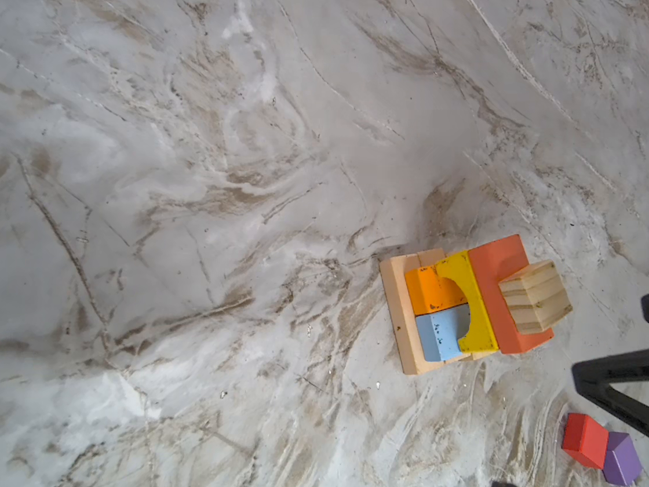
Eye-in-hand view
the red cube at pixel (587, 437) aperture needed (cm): 3.4
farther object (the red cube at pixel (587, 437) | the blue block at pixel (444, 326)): red cube
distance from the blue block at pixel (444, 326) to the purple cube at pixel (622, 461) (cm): 21.9
